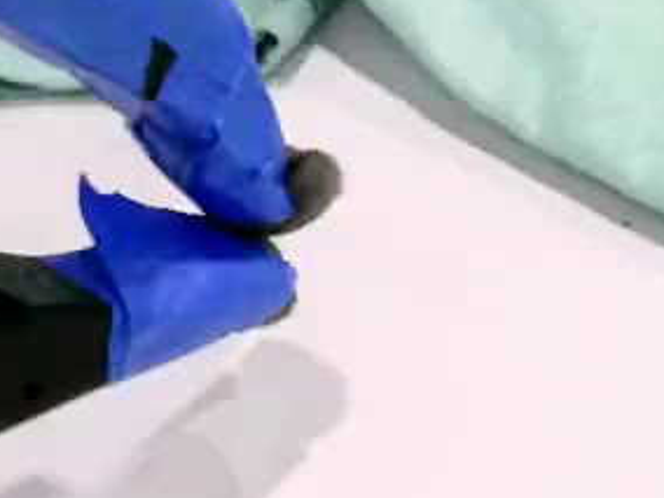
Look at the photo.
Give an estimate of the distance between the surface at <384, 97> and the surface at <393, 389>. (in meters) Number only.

0.072

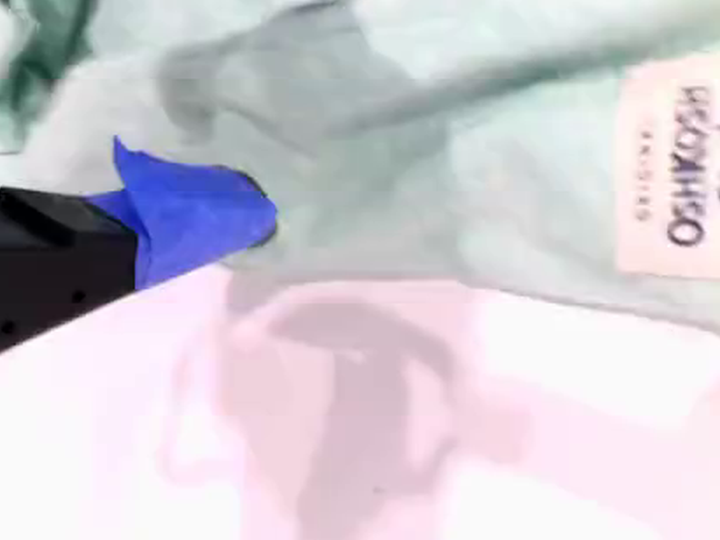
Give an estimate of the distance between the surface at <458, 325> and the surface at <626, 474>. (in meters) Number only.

0.036

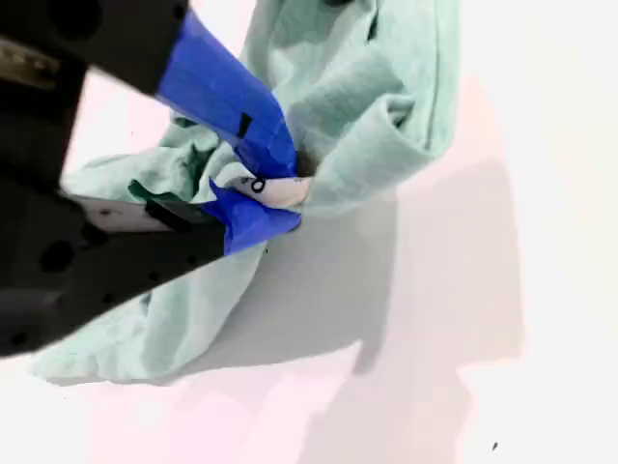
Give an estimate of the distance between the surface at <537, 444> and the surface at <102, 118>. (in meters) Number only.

0.367

